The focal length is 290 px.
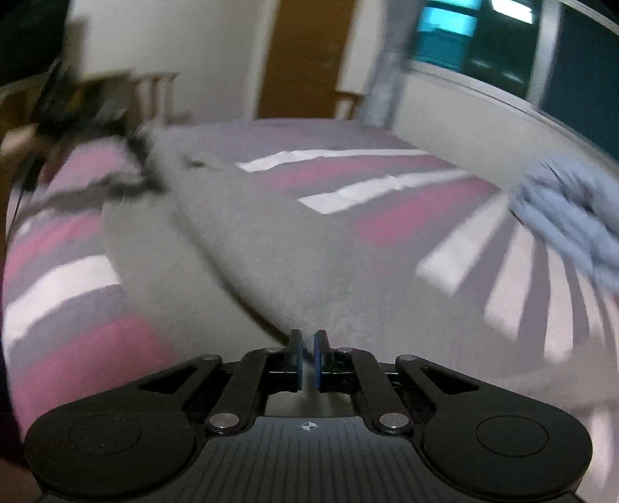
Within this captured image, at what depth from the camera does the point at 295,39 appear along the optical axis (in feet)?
5.447

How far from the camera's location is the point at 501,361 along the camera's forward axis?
9.81 inches

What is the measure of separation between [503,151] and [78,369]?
1807mm

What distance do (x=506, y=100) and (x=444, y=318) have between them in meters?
1.609

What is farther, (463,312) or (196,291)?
(463,312)

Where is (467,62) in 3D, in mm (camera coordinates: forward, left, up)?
(1184, -917, 1216)

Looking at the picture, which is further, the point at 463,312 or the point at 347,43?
the point at 347,43

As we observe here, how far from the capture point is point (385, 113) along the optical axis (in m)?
1.494

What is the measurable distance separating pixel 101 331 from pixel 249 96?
246.5 centimetres

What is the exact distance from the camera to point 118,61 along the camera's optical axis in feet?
3.881

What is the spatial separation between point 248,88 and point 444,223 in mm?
2248

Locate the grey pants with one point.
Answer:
(247,247)

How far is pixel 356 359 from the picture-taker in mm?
91

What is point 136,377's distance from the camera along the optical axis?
0.167 metres

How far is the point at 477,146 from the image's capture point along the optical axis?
133.3 cm

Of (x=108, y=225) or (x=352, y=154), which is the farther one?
(x=352, y=154)

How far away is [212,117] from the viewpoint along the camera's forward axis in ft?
6.510

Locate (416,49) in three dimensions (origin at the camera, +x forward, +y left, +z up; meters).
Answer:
(1.319, -0.655, 1.371)
